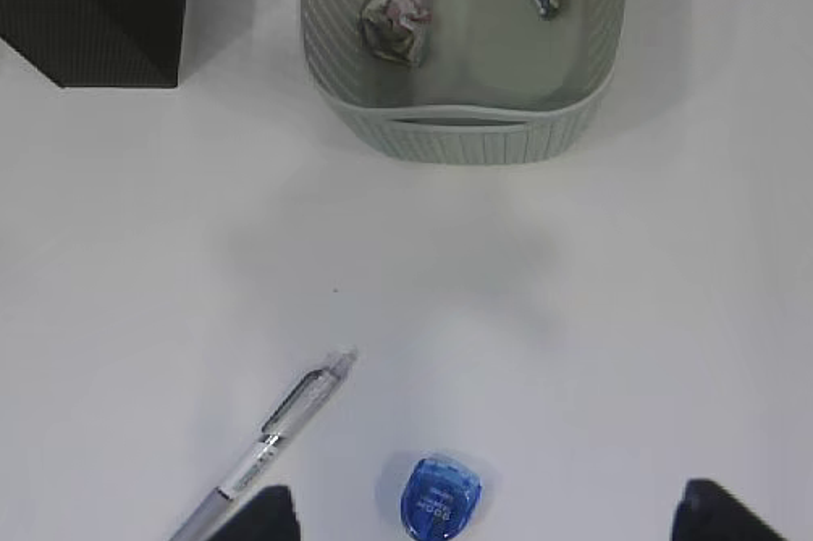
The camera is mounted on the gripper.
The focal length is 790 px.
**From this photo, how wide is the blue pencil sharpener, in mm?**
35 millimeters

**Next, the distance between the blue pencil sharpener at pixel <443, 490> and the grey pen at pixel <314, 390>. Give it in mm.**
88 millimeters

